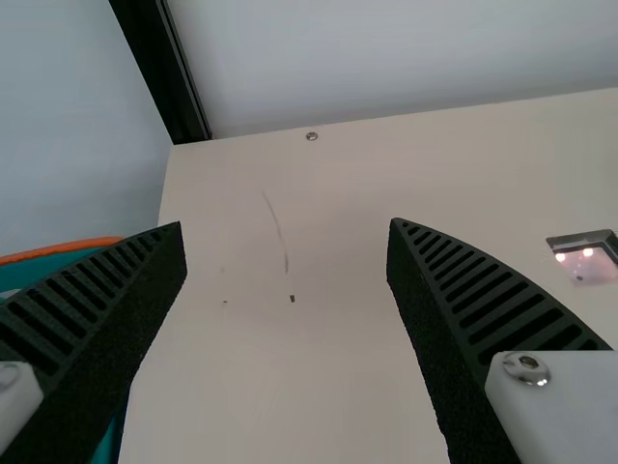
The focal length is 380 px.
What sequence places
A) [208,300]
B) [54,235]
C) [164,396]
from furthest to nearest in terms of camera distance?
[54,235]
[208,300]
[164,396]

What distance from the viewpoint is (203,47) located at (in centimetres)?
41.9

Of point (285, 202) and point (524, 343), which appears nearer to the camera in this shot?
point (524, 343)

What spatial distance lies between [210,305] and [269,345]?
0.064 metres

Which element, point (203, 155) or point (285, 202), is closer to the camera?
point (285, 202)

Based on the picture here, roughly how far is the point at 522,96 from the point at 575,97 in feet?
0.221

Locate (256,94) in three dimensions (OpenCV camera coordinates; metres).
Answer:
(-0.066, -0.164, 0.470)

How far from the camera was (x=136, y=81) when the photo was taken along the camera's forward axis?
1.437ft

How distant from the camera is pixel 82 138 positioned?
0.490 m

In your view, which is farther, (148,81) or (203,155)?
(203,155)

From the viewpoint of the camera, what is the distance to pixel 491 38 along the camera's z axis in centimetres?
44.8

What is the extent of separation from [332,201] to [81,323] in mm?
311

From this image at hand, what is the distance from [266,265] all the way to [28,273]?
30.9 cm

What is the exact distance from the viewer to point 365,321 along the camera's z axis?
0.996 feet

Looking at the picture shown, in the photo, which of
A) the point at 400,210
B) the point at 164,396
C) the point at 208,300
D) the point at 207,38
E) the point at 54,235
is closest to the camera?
the point at 164,396

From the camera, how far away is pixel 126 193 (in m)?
0.573

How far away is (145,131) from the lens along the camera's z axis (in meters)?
0.492

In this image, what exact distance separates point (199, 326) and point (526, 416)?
0.286m

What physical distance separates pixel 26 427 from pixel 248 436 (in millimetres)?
227

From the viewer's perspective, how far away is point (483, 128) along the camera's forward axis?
1.423 ft

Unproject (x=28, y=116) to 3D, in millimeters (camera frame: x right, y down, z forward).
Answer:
(-344, -134, 457)

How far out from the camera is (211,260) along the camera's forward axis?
1.148 feet

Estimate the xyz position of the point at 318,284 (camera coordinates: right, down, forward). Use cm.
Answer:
(0.8, 5.1, 32.7)
